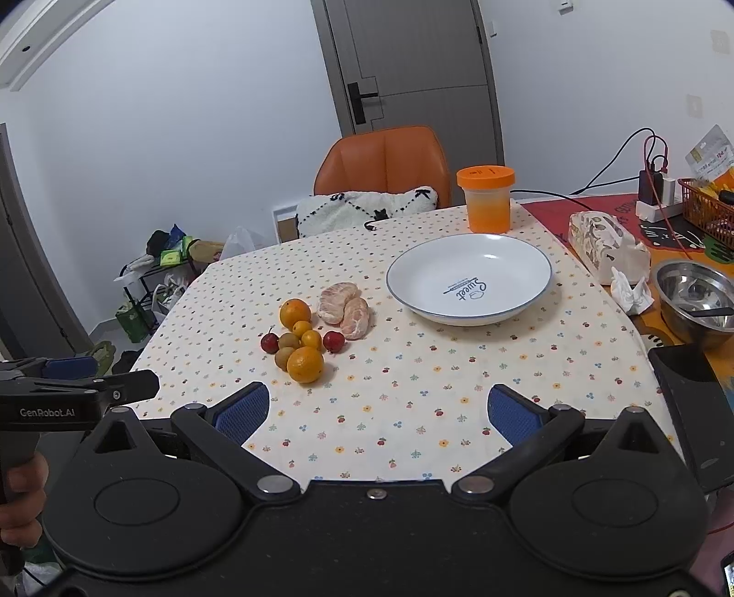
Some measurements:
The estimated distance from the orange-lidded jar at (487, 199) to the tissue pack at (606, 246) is 9 in.
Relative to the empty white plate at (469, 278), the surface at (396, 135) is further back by 25 in.
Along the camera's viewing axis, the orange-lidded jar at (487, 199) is 21 in out.
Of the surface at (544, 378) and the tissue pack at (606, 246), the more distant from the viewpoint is the tissue pack at (606, 246).
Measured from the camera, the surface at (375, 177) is 45 in away.
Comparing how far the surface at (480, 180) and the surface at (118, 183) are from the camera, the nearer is the surface at (480, 180).
